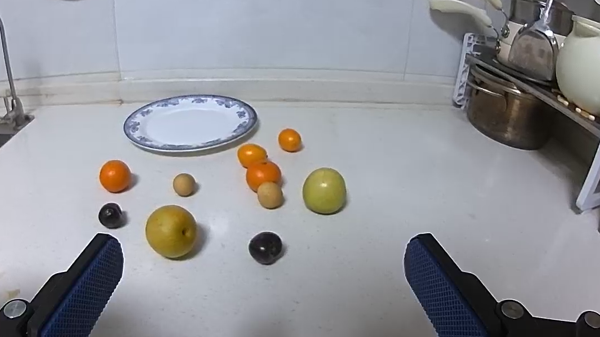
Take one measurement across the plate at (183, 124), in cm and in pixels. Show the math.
Real size ≈ 22.0 cm
Opposite edges: (124, 123), (256, 123)
Size in pixels = 256 − 124 = 132 px
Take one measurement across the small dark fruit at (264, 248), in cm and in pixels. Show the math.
Real size ≈ 3.0 cm
Opposite edges: (254, 259), (278, 235)
Size in pixels = √((278 − 254)² + (259 − 235)²) = 34 px
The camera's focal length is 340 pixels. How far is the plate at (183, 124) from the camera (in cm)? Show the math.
Distance from the camera = focal length × real size ÷ size in pixels = 340 × 22.0 ÷ 132 = 56.7 cm
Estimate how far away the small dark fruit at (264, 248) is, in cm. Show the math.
Distance from the camera = focal length × real size ÷ size in pixels = 340 × 3.0 ÷ 34 = 30.0 cm
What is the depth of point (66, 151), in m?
0.473
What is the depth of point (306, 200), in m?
0.363
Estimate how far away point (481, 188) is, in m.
0.399
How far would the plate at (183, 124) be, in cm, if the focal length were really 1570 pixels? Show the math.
Distance from the camera = focal length × real size ÷ size in pixels = 1570 × 22.0 ÷ 132 = 261.7 cm
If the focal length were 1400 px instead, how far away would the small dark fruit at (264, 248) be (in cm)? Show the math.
Distance from the camera = focal length × real size ÷ size in pixels = 1400 × 3.0 ÷ 34 = 123.5 cm
